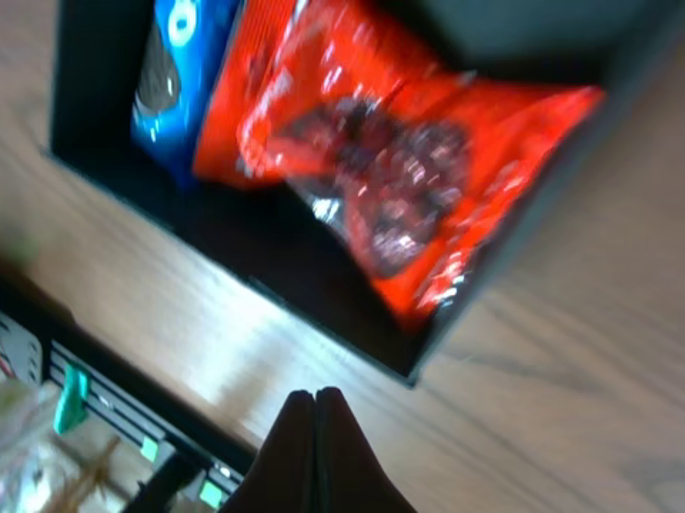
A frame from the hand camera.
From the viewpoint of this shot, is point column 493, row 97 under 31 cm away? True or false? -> True
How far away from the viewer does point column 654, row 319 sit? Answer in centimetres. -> That's 21.9 cm.
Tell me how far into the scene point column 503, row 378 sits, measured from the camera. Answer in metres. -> 0.257 m.
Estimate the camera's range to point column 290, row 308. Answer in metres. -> The depth is 0.191 m.
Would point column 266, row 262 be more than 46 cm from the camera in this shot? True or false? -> False
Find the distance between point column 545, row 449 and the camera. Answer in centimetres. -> It's 26.5 cm away.
